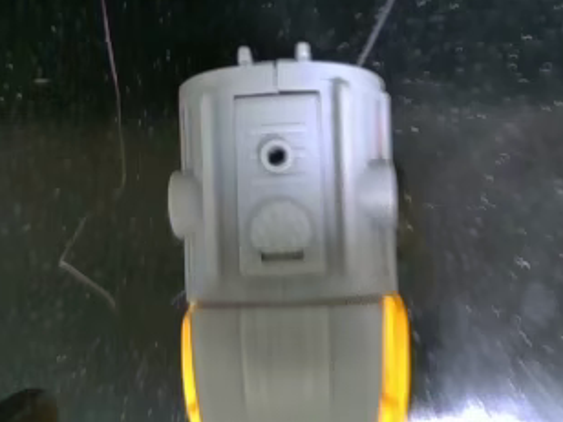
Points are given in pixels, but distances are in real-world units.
pixel [558, 282] → pixel [322, 357] length	10.4 cm.
lens-to-pixel [379, 59] distance	18.8 cm.
distance camera to pixel [77, 417]	18.0 cm.
